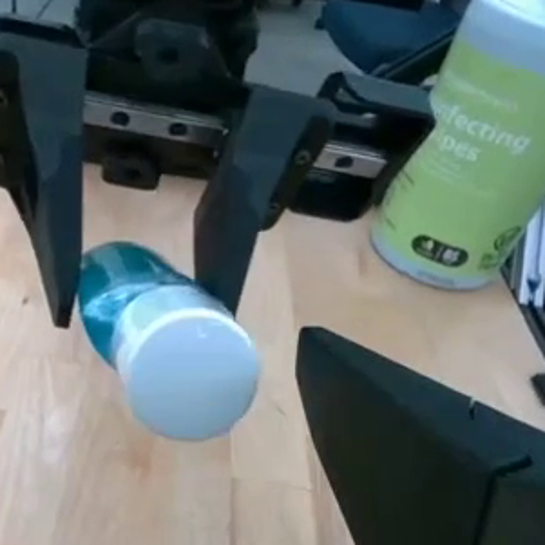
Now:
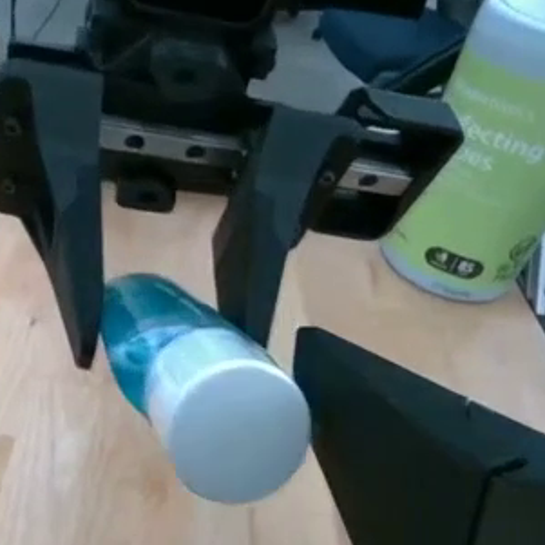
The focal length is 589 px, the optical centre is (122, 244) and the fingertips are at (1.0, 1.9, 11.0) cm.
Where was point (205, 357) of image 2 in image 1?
[167, 305]
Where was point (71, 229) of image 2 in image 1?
[53, 197]
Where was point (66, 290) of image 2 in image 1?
[44, 256]
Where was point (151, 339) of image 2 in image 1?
[120, 294]
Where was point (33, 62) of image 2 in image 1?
[20, 36]
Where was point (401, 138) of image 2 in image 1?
[376, 121]
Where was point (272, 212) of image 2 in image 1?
[248, 188]
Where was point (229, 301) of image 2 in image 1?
[203, 271]
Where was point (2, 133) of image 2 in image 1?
out of view
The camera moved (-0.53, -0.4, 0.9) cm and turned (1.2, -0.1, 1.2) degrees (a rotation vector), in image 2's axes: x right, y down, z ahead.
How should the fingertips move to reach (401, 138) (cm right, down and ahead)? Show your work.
Match in image 1: (376, 121)
Lens distortion: small
Without the rotation = (376, 121) rotated by (-1.2, 0.1, -1.2) degrees = (374, 128)
Shift in x = 374 - 401 = -27 px
Pixels from centre = 374 - 122 = 252 px
Depth = (focal length * move right - pixels from centre * move ahead) / shift = (589 * (-0.53) - 252 * 0.9) / (-27) = (-312.17 - 226.8) / (-27) = -538.97 / (-27) = 20.0 cm
Right of the camera = (x - centre x) * depth / focal length = (401 - 122) * 20.0 / 589 = 9.5 cm
Down from the camera = (y - centre y) * depth / focal length = (138 - 244) * 20.0 / 589 = -3.6 cm
From the fingertips = (right, down, depth) - fingertips = (9.5, -3.6, 20.0) - (1.0, 1.9, 11.0) = (8.5, -5.5, 9.0) cm
Between the fingers? no
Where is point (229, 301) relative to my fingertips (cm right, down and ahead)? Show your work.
Match in image 1: (203, 271)
Lens distortion: small
Without the rotation = (203, 271) rotated by (-1.2, 0.1, -1.2) degrees = (205, 282)
Shift in x = 205 - 229 = -24 px
Pixels from centre = 205 - 122 = 83 px
Depth = (focal length * move right - pixels from centre * move ahead) / shift = (589 * (-0.53) - 83 * 0.9) / (-24) = (-312.17 - 74.7) / (-24) = -386.87 / (-24) = 16.1 cm
Right of the camera = (x - centre x) * depth / focal length = (229 - 122) * 16.1 / 589 = 2.9 cm
Down from the camera = (y - centre y) * depth / focal length = (301 - 244) * 16.1 / 589 = 1.6 cm
From the fingertips = (right, down, depth) - fingertips = (2.9, 1.6, 16.1) - (1.0, 1.9, 11.0) = (1.9, -0.3, 5.1) cm
Between the fingers? no
